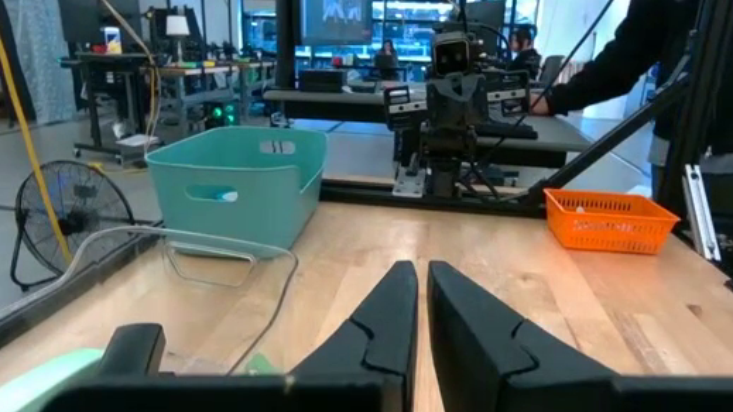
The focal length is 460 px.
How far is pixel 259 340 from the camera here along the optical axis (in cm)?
40.7

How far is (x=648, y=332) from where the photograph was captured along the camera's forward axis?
0.428 m

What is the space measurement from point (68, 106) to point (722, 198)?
213.25 inches

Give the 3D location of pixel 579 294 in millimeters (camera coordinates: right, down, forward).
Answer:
(234, 97, 497)

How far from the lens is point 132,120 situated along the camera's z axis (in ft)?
14.079

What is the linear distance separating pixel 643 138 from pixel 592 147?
11.7cm

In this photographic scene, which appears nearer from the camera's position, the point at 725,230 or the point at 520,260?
the point at 520,260

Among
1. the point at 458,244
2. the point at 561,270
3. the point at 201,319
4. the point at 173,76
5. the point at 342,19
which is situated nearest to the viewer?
the point at 201,319

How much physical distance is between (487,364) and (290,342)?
367mm

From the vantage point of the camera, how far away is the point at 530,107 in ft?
1.890

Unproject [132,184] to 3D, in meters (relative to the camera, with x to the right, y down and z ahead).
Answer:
(-1.805, -0.170, 3.545)

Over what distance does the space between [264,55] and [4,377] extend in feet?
16.200

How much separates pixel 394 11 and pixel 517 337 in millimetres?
4677

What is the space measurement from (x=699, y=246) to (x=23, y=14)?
5378mm

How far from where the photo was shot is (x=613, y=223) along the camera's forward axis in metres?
0.610

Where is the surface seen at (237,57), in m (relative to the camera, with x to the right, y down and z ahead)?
(-1.354, -1.573, 4.811)

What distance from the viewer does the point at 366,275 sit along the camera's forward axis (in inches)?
20.74

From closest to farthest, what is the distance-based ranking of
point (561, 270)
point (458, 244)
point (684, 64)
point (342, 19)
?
point (561, 270) < point (458, 244) < point (684, 64) < point (342, 19)

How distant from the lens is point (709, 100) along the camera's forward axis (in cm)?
67.1

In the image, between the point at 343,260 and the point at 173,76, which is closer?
the point at 343,260

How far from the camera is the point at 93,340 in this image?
15.87 inches

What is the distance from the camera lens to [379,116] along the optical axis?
113.5cm

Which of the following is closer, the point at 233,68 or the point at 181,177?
the point at 181,177
